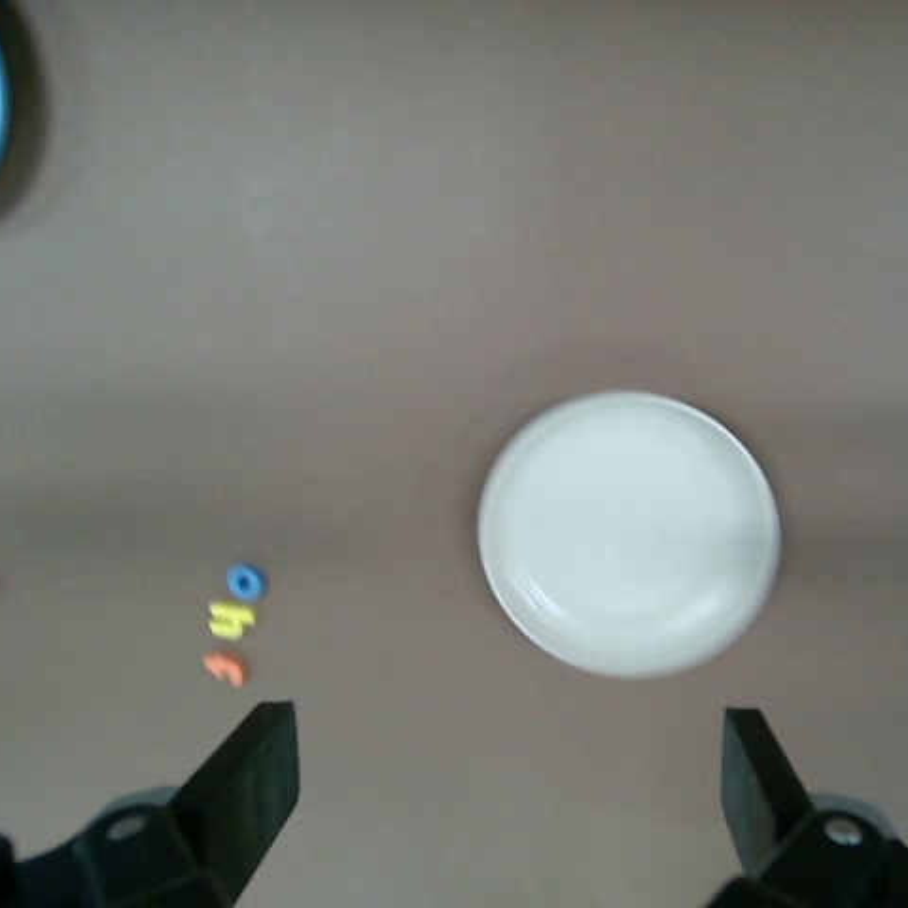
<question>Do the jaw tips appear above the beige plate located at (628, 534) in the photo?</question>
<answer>no</answer>
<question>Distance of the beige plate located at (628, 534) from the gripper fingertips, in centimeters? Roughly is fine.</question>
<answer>35 centimetres</answer>
